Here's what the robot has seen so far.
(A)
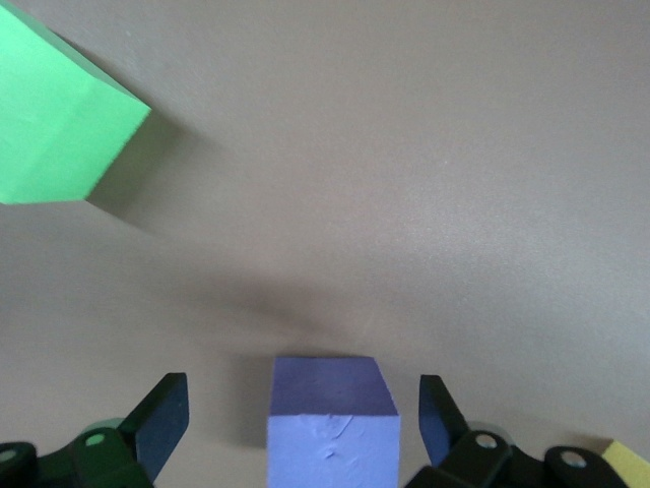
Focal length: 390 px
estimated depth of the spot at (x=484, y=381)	24 cm.
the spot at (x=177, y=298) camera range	22 cm.
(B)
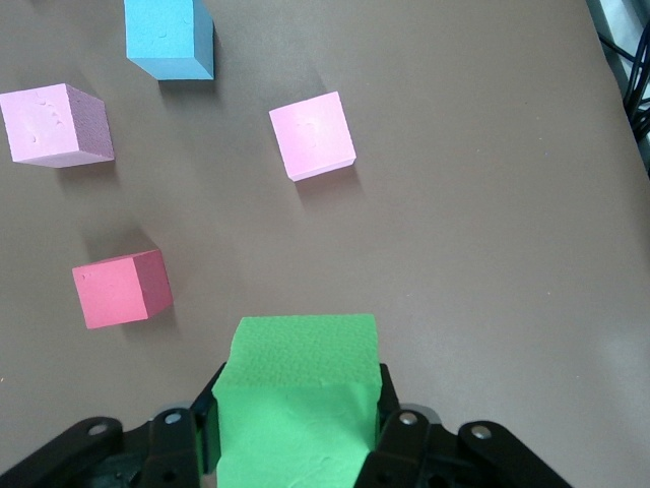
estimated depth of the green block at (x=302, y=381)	13 cm.
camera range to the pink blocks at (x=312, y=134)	34 cm.
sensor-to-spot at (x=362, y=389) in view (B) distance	12 cm.
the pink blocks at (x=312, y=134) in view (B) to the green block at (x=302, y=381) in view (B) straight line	26 cm.
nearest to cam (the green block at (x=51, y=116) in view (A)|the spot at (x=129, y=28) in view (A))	The green block at (x=51, y=116) in view (A).
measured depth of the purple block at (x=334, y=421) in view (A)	17 cm.
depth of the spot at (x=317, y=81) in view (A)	21 cm.
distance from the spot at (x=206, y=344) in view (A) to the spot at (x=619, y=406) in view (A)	26 cm.
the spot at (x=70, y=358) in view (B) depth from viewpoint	43 cm.
